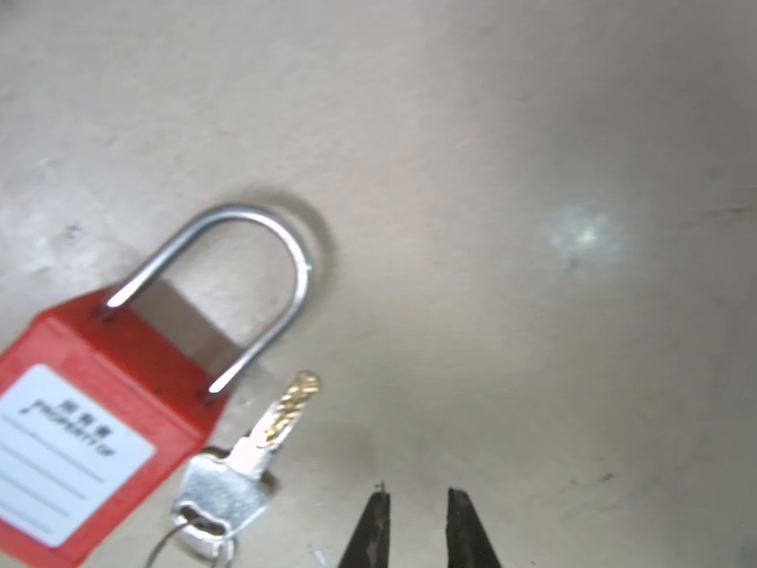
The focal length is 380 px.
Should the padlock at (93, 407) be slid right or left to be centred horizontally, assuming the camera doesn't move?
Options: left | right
right
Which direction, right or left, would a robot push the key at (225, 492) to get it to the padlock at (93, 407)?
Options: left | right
left
